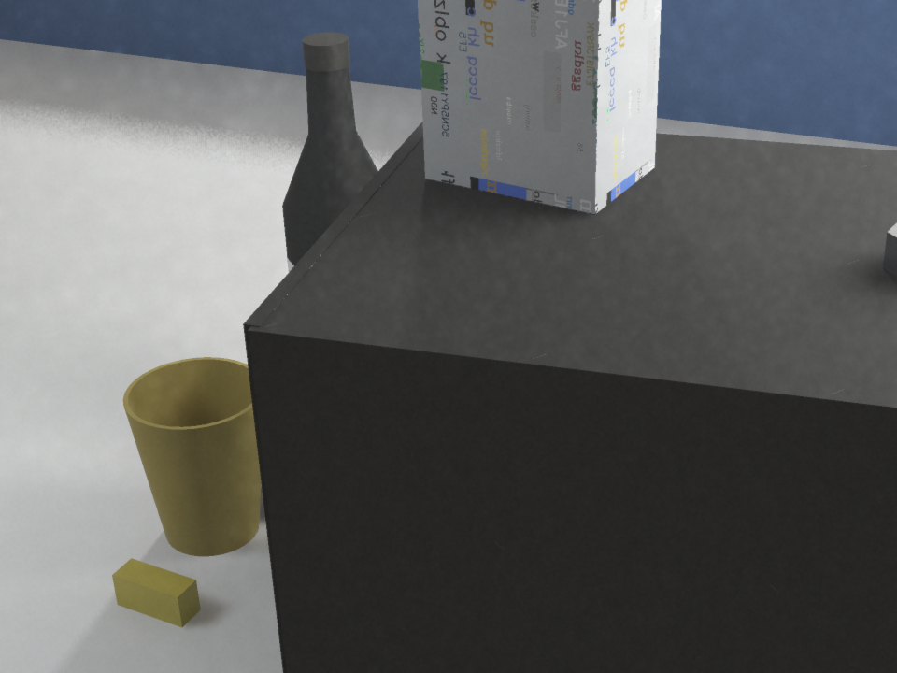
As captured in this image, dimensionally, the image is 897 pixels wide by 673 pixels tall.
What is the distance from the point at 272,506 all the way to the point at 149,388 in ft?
1.16

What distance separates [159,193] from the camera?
4.891 feet

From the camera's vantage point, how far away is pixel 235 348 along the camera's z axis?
1194 millimetres

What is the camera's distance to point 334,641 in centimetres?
64.2

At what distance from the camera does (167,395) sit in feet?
3.14

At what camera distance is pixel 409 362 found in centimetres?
55.9

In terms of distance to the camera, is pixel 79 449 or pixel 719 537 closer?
pixel 719 537

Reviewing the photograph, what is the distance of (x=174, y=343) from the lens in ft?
3.95

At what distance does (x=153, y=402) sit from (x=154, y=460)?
0.06 metres

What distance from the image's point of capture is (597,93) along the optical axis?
633 mm

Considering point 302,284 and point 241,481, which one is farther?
point 241,481

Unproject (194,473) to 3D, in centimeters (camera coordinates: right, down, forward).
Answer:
(-16.0, 8.6, 90.2)

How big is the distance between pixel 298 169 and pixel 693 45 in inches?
29.67

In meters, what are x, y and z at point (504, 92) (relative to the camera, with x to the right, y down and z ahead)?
(0.026, -0.112, 0.659)

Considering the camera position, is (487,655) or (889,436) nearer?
(889,436)

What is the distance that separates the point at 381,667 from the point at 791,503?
0.21m

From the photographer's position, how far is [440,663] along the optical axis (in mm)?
629
